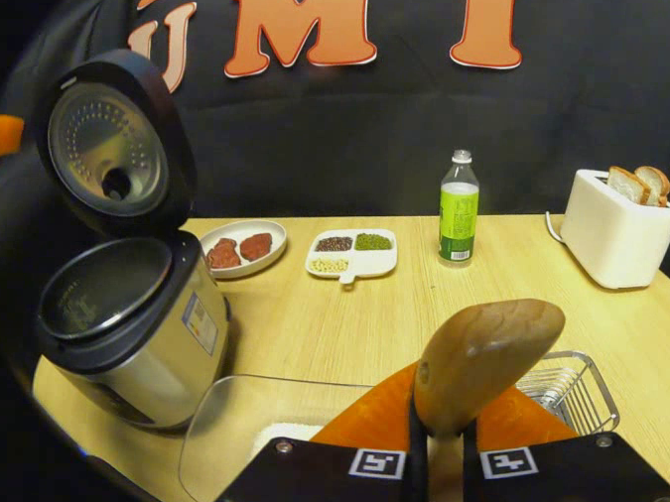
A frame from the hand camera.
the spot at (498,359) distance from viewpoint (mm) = 69
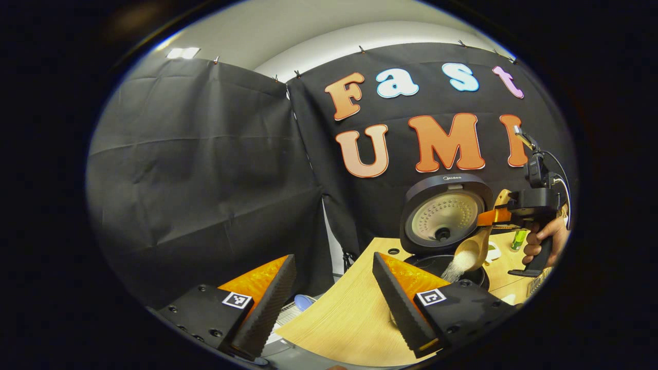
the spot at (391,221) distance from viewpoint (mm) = 906
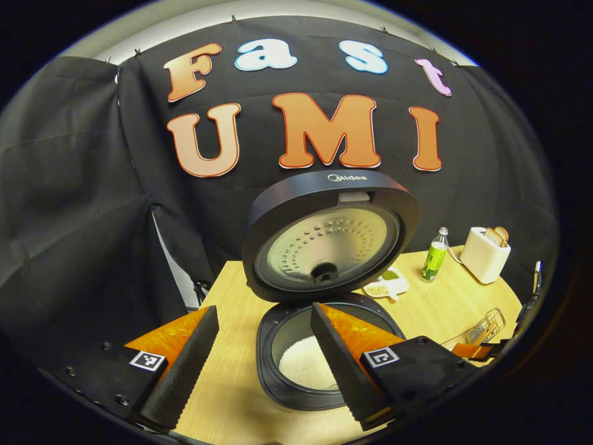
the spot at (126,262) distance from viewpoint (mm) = 557
